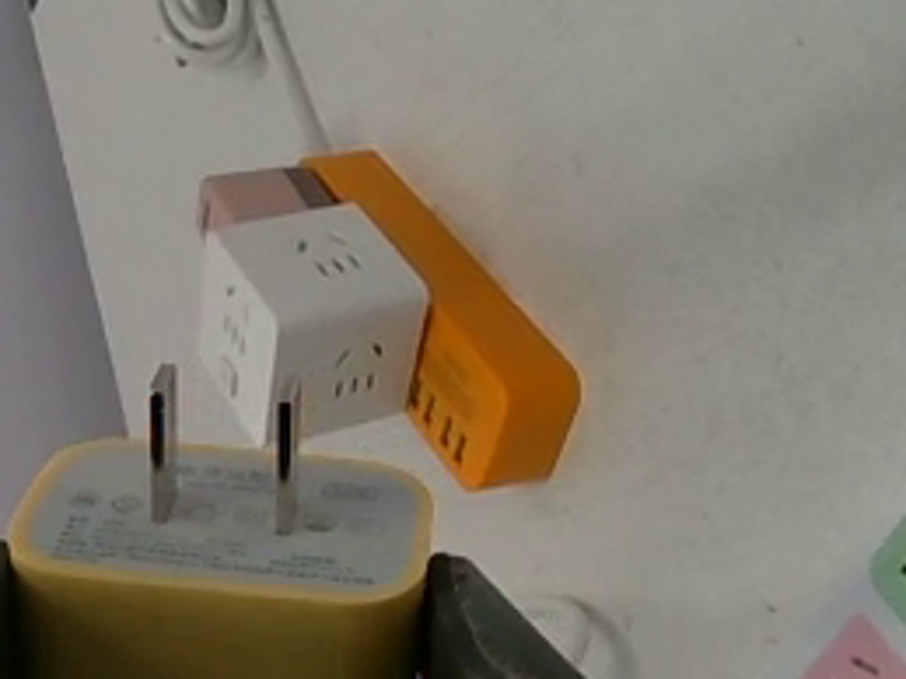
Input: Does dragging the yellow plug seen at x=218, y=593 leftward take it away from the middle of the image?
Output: Yes
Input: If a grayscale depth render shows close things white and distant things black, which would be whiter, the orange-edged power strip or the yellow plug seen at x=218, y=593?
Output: The yellow plug
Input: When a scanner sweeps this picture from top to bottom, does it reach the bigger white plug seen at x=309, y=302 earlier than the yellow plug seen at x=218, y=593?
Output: Yes
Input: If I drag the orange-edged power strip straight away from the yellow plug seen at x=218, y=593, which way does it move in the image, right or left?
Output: Right
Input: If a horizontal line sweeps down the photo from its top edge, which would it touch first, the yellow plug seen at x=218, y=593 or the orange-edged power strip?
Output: The orange-edged power strip
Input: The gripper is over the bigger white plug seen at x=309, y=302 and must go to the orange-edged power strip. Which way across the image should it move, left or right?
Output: Right
